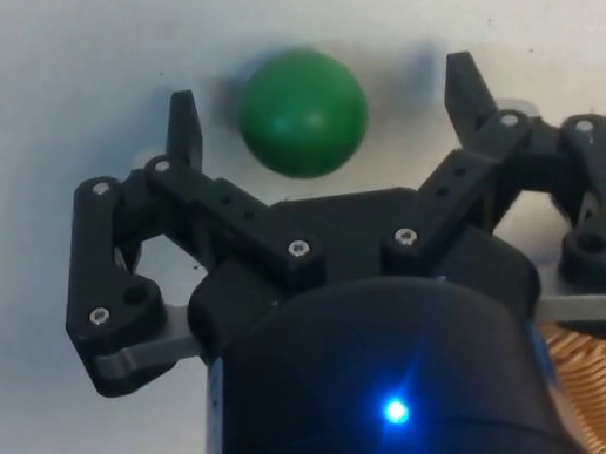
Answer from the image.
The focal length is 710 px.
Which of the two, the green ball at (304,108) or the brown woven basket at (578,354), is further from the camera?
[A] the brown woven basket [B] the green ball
[A] the brown woven basket
